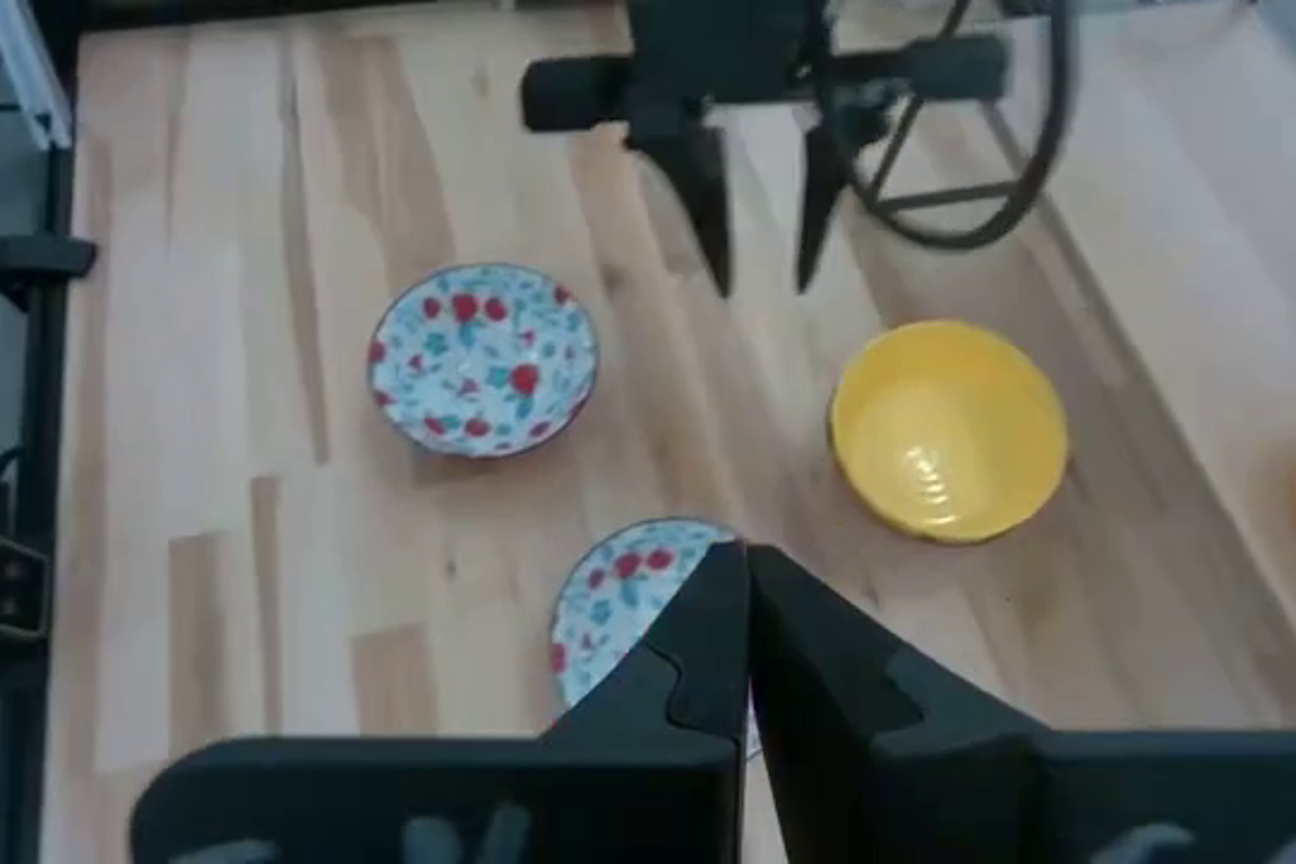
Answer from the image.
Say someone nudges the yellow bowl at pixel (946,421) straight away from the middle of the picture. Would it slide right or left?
Right

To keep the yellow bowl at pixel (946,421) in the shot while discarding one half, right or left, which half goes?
Left

